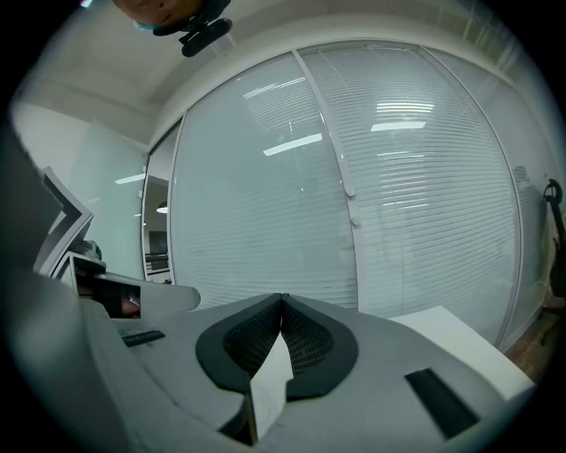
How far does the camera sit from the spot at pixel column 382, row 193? The camera is 38.3 cm from the spot at pixel column 382, row 193.
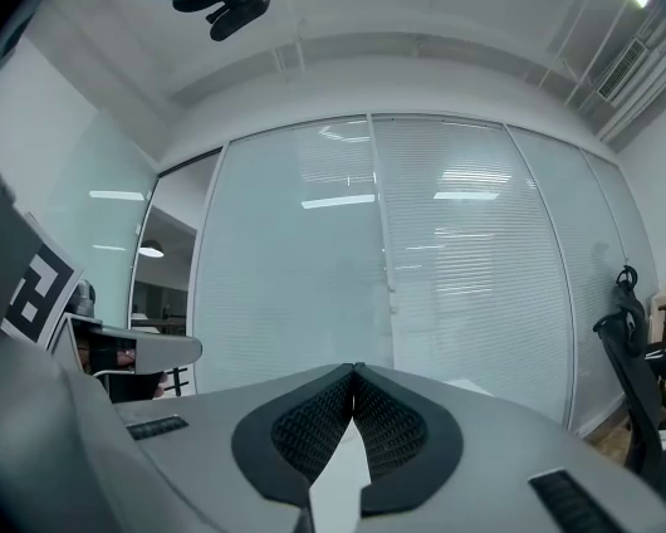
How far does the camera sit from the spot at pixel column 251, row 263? The camera is 93.5 cm from the spot at pixel column 251, row 263.
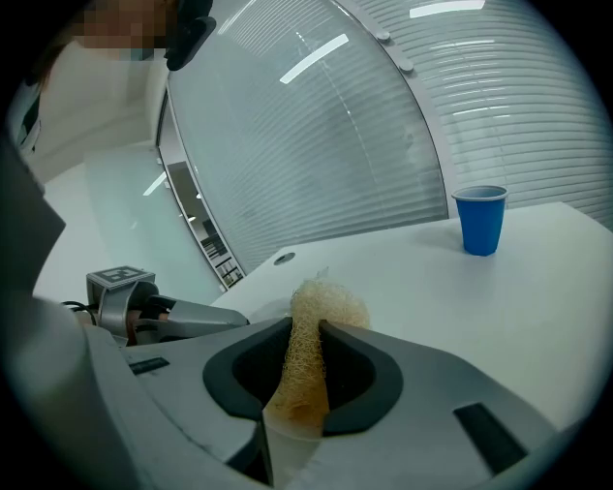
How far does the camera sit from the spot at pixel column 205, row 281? The camera is 147.0 cm from the spot at pixel column 205, row 281.
